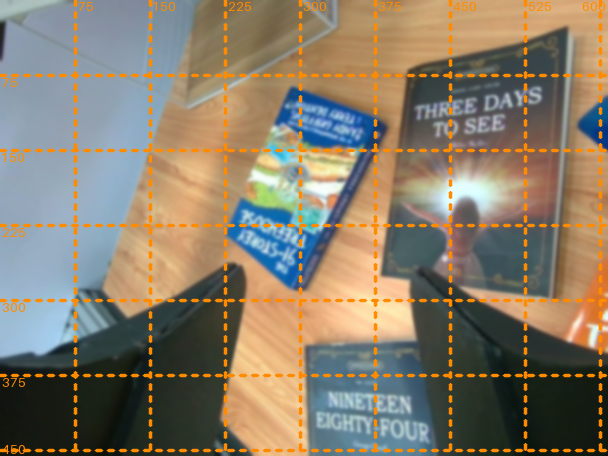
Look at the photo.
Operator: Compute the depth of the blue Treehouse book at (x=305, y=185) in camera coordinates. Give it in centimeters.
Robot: Approx. 44.5 cm
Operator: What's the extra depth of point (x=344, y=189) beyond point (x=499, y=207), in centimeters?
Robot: Approx. 9.7 cm
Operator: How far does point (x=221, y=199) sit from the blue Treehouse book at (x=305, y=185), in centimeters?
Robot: Approx. 18.0 cm
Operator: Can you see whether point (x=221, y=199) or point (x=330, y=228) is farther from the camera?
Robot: Point (x=221, y=199)
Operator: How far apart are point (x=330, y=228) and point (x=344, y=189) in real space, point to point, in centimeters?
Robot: Approx. 4.4 cm
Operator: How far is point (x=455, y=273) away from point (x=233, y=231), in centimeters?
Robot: Approx. 27.4 cm
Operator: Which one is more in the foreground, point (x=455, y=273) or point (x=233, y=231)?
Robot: Point (x=455, y=273)
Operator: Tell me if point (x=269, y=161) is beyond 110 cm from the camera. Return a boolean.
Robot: False
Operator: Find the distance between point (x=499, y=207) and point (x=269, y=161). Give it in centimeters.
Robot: Approx. 26.5 cm
